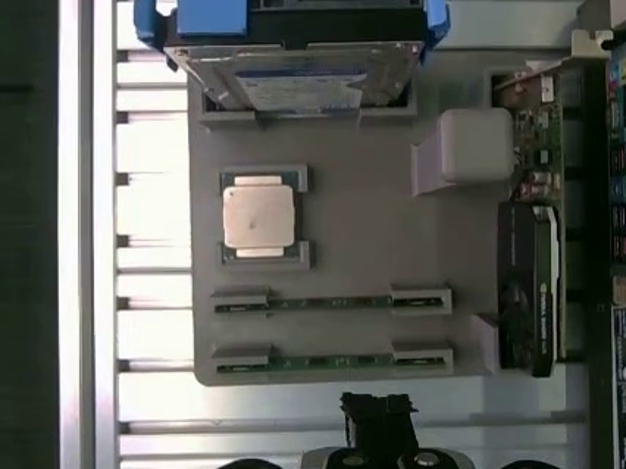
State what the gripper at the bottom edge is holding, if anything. The gripper at the bottom edge doesn't appear to be holding anything.
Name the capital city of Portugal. Lisbon
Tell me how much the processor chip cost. I can't tell what the processor chip cost from a photo.
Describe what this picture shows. A grey tray on a ribbed metal surface holds computer parts, including a processor chip, two thin green circuit sticks, a hard drive and a graphics card, with part of a black gripper at the bottom.
At what distance from the camera does the hard drive at (294, 78) appear? [metres] Leave out the unit. 0.264
Estimate how far from the lens the grey tray at (366, 238) is. [metres] Leave out the unit. 0.366
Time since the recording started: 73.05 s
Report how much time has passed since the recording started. 73.05 s have passed since the recording started.
